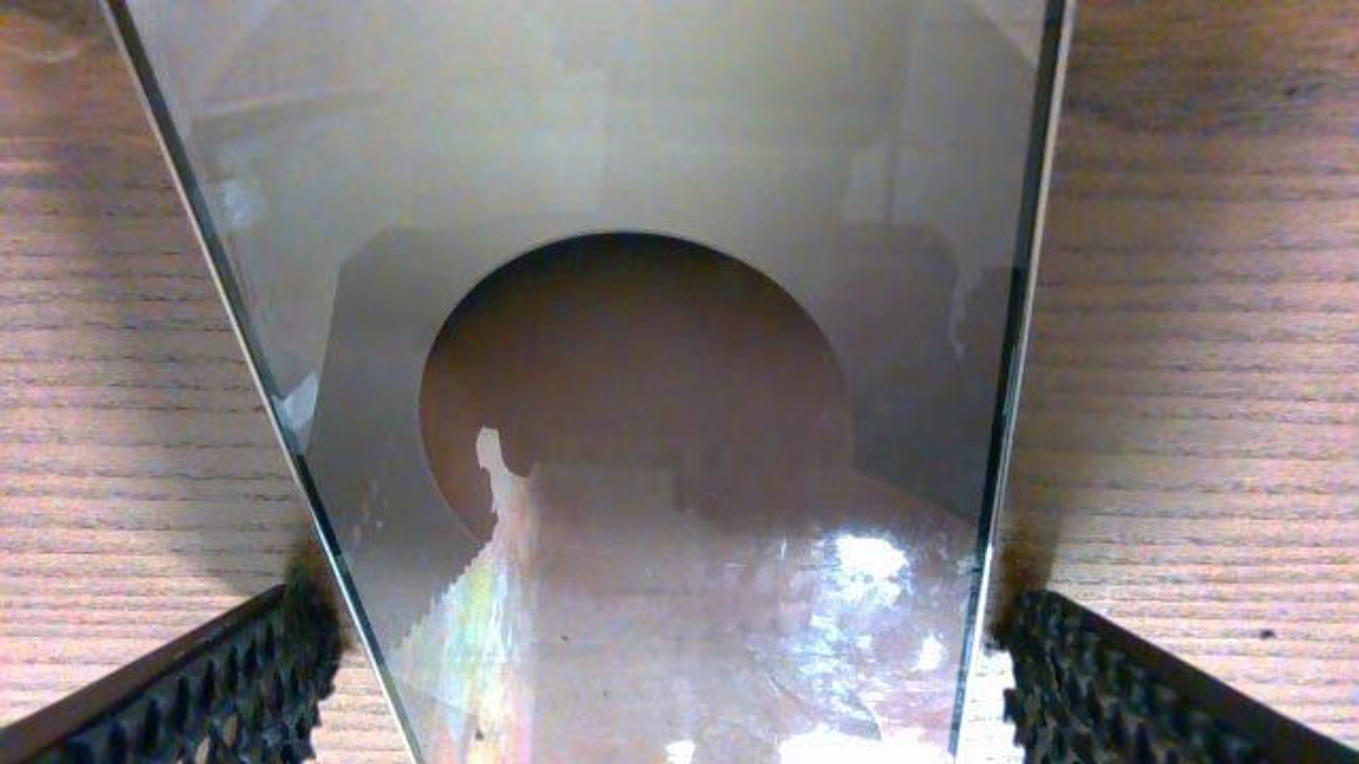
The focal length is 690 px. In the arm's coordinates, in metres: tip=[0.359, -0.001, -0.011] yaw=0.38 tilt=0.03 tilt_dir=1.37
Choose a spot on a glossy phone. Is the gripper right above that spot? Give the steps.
Glossy phone: at (661, 425)
Where the gripper would land: (676, 627)
Offset right in the picture ~ -0.002 m
Offset up in the picture ~ 0.034 m
Picture right, in the arm's axes = (cos(yaw), sin(yaw)) = (cos(0.38), sin(0.38)) = (0.929, 0.371)
Picture up, in the arm's axes = (-sin(yaw), cos(yaw)) = (-0.371, 0.929)
Move = offset right * picture right + offset up * picture up = -0.002 * (0.929, 0.371) + 0.034 * (-0.371, 0.929) = (-0.014, 0.031) m
Target = tip + move = (0.359, -0.001) + (-0.014, 0.031) = (0.345, 0.030) m
Length of the move = sqrt((-0.014)**2 + 0.031**2) = 0.034 m
Lined up (within 0.02 m)? 0.034 >= 0.02, so no
